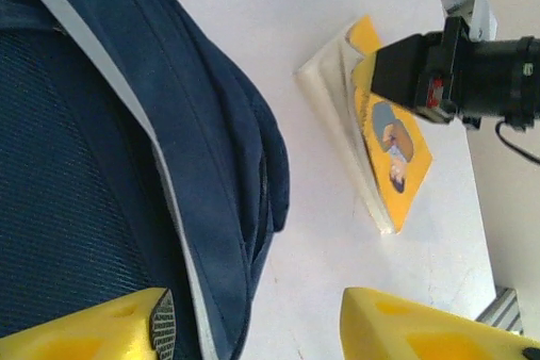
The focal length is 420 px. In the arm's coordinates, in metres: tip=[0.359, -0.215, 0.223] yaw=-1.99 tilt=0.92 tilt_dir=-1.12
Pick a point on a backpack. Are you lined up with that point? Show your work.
Backpack: at (98, 159)
Spot straight below the gripper: (97, 273)
Gap right in the image ≈ -0.004 m
Gap up in the image ≈ 0.046 m
Image right, in the arm's axes = (cos(yaw), sin(yaw)) = (cos(-1.99), sin(-1.99)) = (-0.407, -0.913)
Image up, in the arm's axes = (-sin(yaw), cos(yaw)) = (0.913, -0.407)
Move = gap right × image right + gap up × image up = -0.004 × (-0.407, -0.913) + 0.046 × (0.913, -0.407) = (0.044, -0.015) m
Goal = tip + move = (0.359, -0.215) + (0.044, -0.015) = (0.403, -0.230) m
Length of the move = √(0.044² + (-0.015)²) = 0.046 m
Lined up (within 0.02 m)? 0.046 ≥ 0.02, so no
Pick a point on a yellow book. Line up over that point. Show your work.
Yellow book: at (399, 153)
Spot straight below the gripper: (97, 273)
Gap right in the image ≈ 0.379 m
Gap up in the image ≈ 0.102 m
Image right, in the arm's axes = (cos(yaw), sin(yaw)) = (cos(-1.99), sin(-1.99)) = (-0.407, -0.913)
Image up, in the arm's axes = (-sin(yaw), cos(yaw)) = (0.913, -0.407)
Move = gap right × image right + gap up × image up = 0.379 × (-0.407, -0.913) + 0.102 × (0.913, -0.407) = (-0.061, -0.388) m
Goal = tip + move = (0.359, -0.215) + (-0.061, -0.388) = (0.298, -0.603) m
Length of the move = √((-0.061)² + (-0.388)²) = 0.393 m
Lined up to begin with (within 0.02 m)? 0.393 ≥ 0.02, so no
